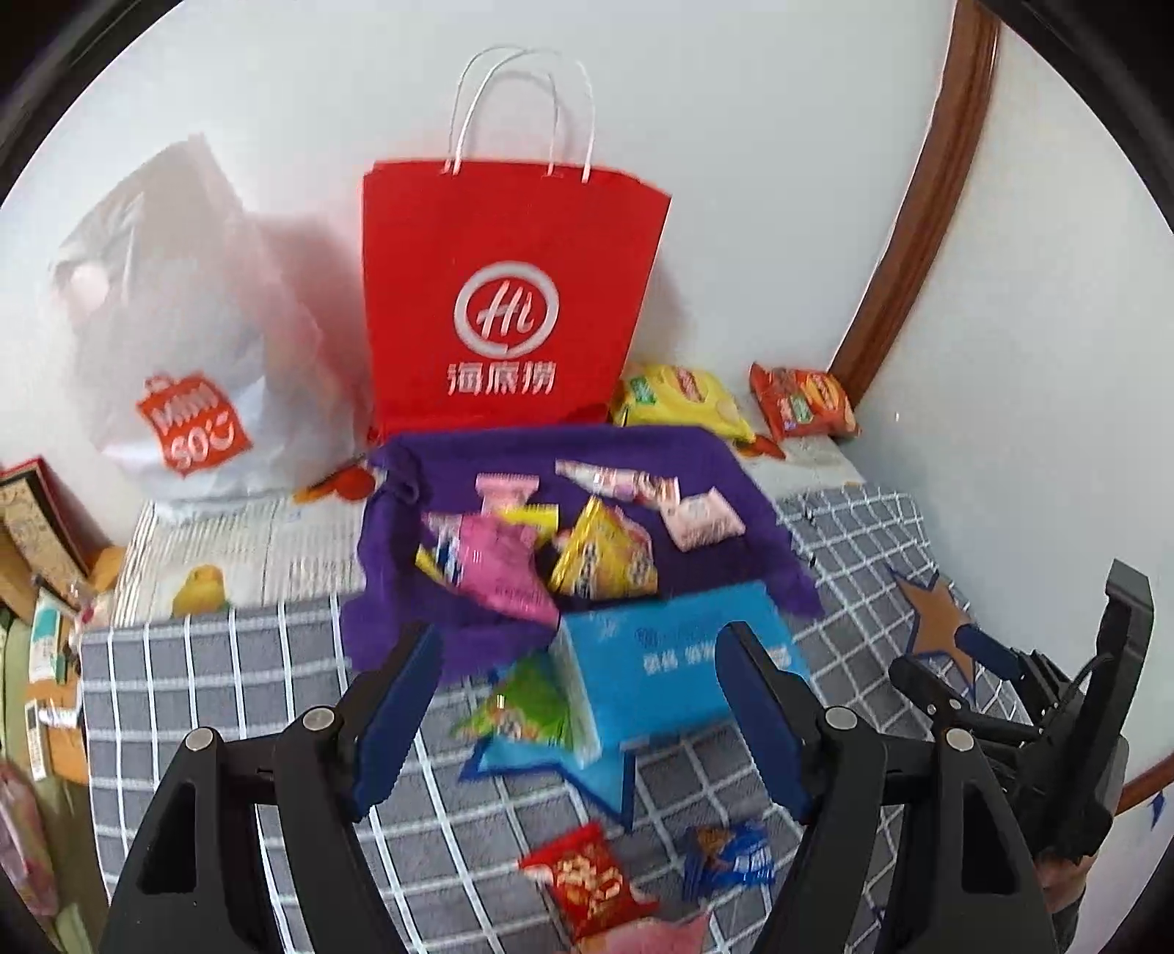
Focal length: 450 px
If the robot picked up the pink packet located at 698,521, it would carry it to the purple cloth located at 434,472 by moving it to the left in the frame.
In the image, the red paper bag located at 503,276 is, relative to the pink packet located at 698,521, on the left.
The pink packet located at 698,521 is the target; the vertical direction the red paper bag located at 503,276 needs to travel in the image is down.
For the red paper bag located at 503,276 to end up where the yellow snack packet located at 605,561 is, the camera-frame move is 7.5 centimeters right, 21.4 centimeters down and 0.7 centimeters back.
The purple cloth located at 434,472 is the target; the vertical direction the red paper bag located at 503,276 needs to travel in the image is down.
